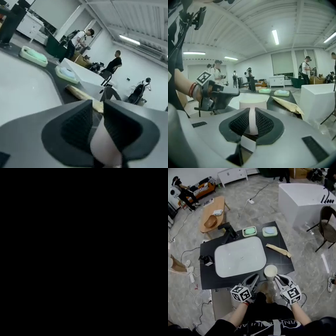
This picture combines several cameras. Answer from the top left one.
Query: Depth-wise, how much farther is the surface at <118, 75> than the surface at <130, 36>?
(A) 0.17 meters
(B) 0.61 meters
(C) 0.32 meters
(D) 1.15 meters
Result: D
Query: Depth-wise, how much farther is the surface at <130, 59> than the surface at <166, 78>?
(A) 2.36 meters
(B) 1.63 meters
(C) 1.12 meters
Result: C
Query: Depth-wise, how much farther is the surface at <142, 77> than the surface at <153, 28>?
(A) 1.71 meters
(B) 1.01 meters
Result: A
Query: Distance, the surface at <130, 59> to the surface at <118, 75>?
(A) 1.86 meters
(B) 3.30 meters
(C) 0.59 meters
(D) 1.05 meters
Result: D
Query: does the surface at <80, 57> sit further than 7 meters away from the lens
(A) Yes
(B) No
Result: B
